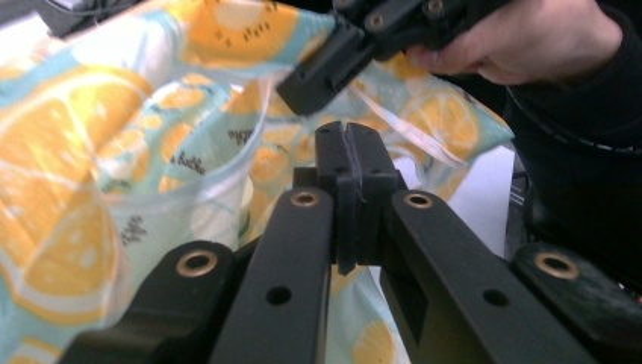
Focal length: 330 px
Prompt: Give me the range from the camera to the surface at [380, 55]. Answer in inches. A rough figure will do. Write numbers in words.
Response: Six inches

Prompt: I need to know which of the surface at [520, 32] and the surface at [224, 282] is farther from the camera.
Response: The surface at [520, 32]

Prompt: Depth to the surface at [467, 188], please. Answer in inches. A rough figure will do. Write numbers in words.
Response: Seventeen inches

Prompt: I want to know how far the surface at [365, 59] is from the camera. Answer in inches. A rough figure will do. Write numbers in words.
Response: Five inches

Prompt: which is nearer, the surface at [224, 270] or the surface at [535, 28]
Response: The surface at [224, 270]

